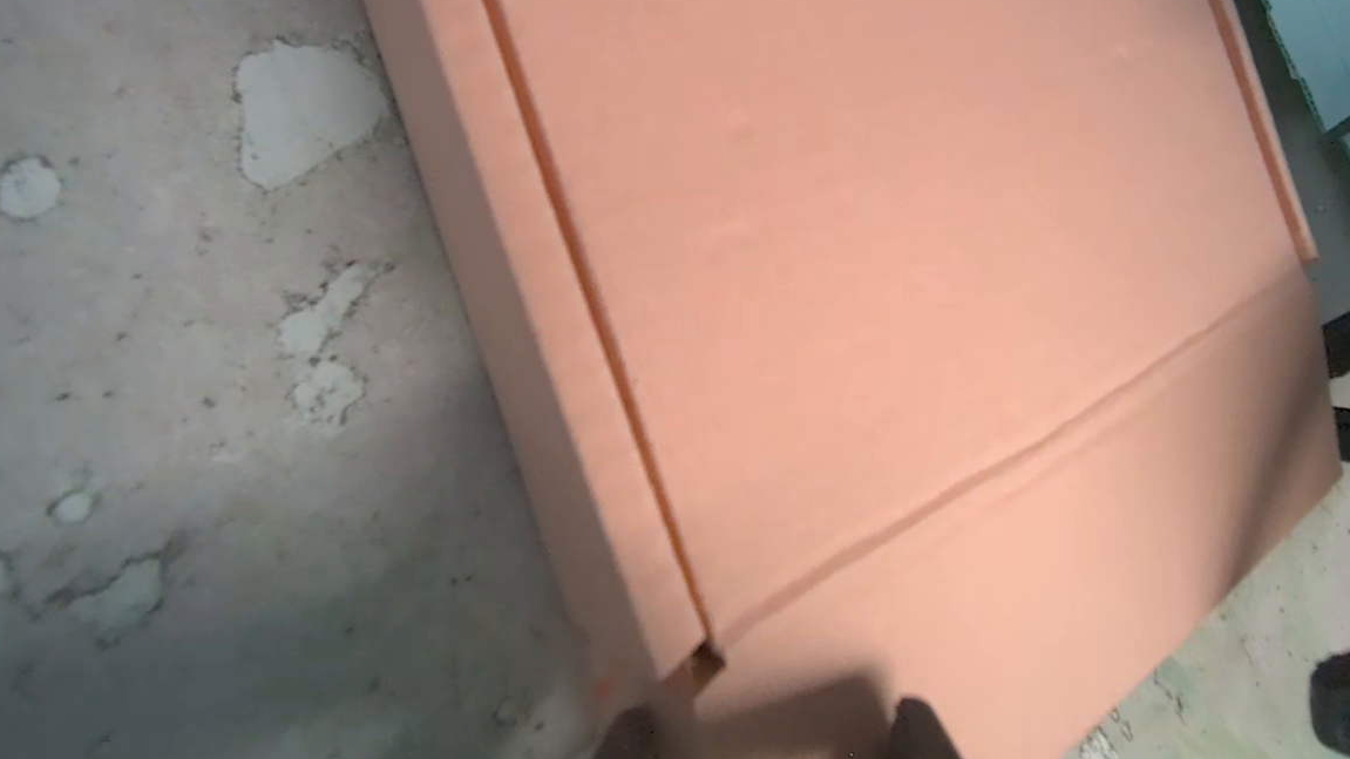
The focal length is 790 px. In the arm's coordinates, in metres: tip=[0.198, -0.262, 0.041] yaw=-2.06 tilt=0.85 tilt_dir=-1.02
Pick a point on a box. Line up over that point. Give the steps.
Box: at (862, 200)
Where the gripper would land: (759, 741)
Gap right in the picture ≈ 0.014 m
Gap up in the picture ≈ 0.064 m
Picture right, in the arm's axes = (cos(yaw), sin(yaw)) = (cos(-2.06), sin(-2.06)) = (-0.470, -0.883)
Picture up, in the arm's axes = (-sin(yaw), cos(yaw)) = (0.883, -0.470)
Move = gap right × picture right + gap up × picture up = 0.014 × (-0.470, -0.883) + 0.064 × (0.883, -0.470) = (0.050, -0.042) m
Goal = tip + move = (0.198, -0.262) + (0.050, -0.042) = (0.248, -0.304) m
Distance to move = √(0.050² + (-0.042)²) = 0.065 m
Lined up before the move (within 0.02 m)? 0.065 ≥ 0.02, so no
